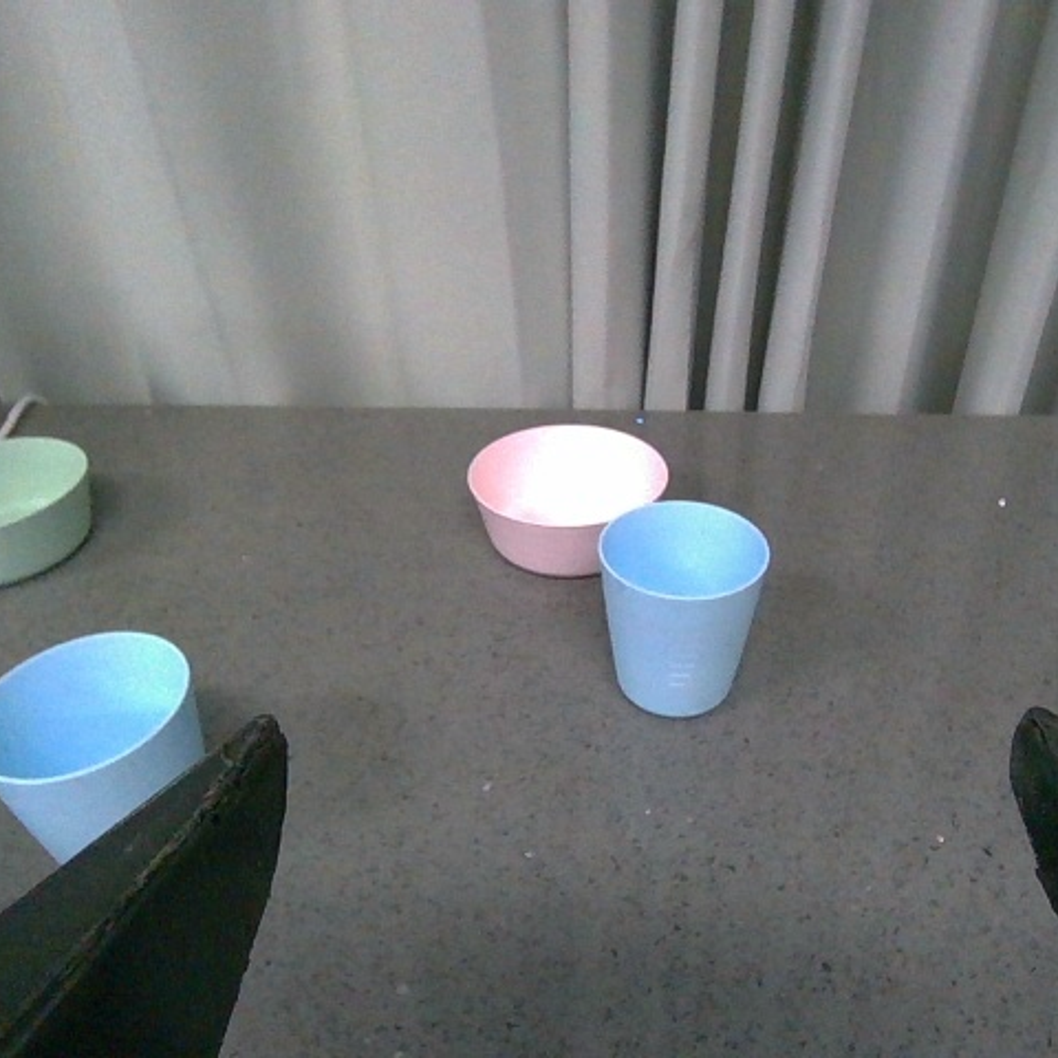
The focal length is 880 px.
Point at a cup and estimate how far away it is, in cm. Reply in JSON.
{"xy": [684, 563], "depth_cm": 43.7}
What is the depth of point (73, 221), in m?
0.649
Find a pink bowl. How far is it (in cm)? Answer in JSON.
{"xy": [545, 483], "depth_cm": 57.5}
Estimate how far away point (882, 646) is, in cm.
45.9
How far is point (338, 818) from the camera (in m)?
0.369
